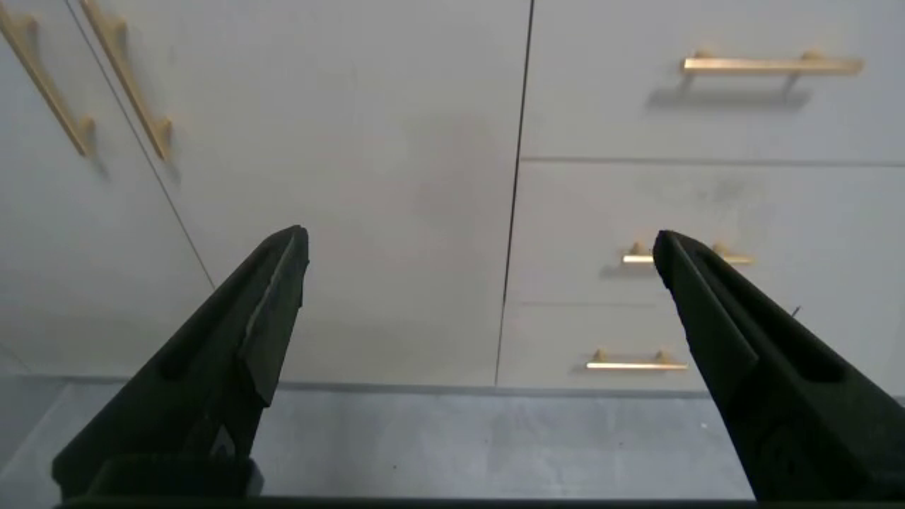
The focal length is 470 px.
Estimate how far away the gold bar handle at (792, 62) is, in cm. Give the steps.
True size ≈ 16.2 cm
Edges: (683, 62), (863, 62)
Size in the image = 863 - 683 = 180 px
Distance = focal length × true size / size in the image = 470 × 16.2 / 180 = 42.3 cm
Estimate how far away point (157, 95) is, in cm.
44.7
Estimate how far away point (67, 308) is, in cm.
71.1
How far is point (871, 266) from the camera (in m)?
0.601
